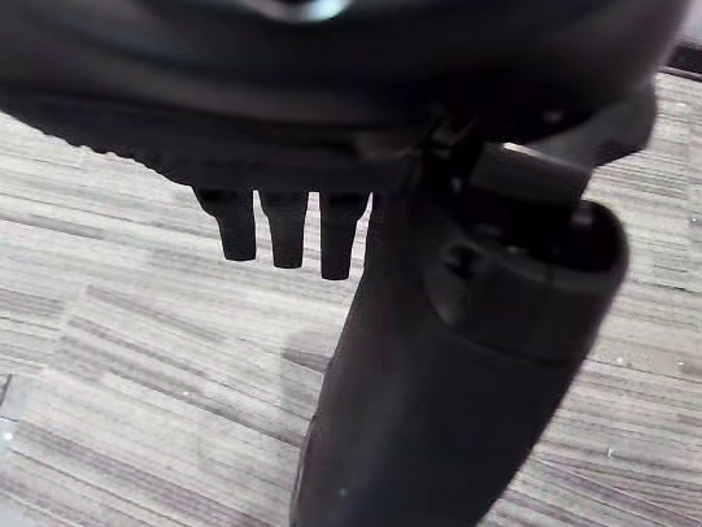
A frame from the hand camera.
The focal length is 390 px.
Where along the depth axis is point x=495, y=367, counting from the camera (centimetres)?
around 6 centimetres
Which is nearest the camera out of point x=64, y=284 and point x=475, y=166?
point x=475, y=166
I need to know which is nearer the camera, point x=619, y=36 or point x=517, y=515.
point x=619, y=36
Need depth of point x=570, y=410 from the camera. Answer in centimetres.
around 59 centimetres
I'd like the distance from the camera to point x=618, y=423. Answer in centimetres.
around 59 centimetres
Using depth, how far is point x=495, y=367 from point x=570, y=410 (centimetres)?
around 65 centimetres
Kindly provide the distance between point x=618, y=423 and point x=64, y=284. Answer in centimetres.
around 89 centimetres
